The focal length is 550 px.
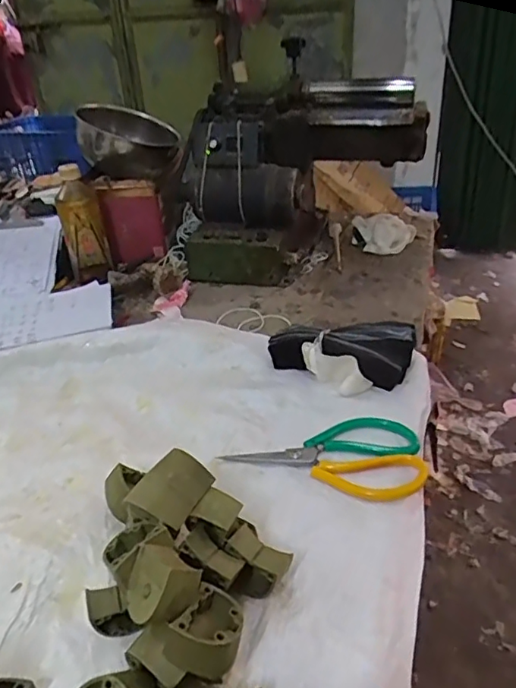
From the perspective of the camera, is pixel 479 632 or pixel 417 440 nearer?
pixel 417 440

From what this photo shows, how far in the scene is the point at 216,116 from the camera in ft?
2.80

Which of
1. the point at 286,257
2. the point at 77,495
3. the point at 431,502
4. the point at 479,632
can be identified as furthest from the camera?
the point at 431,502

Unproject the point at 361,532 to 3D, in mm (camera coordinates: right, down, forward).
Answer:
(87, 158, 458)

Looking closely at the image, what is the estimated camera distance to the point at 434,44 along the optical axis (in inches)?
65.45

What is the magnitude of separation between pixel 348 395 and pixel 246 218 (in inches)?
13.76

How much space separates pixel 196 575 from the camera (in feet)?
1.16

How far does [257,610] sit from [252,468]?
13.9 cm

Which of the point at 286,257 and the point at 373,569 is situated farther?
the point at 286,257

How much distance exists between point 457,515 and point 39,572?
3.608ft

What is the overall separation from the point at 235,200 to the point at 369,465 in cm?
45.9

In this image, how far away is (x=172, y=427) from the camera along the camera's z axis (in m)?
0.57

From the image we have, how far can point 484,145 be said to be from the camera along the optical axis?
1.67 m

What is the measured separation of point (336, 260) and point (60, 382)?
1.525ft

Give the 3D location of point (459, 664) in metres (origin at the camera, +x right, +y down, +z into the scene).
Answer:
(0.378, 0.600, 1.026)

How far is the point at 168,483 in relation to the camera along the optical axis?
16.17 inches

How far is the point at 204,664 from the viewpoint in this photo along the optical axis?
33.7cm

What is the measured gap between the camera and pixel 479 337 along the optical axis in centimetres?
189.3

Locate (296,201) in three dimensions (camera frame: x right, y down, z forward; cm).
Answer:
(5.6, -20.8, 79.9)

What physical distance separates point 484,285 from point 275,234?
157.6cm

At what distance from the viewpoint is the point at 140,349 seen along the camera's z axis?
676mm

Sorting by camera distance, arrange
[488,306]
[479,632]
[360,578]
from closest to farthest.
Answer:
[360,578], [479,632], [488,306]

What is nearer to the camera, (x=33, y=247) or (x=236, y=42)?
(x=33, y=247)
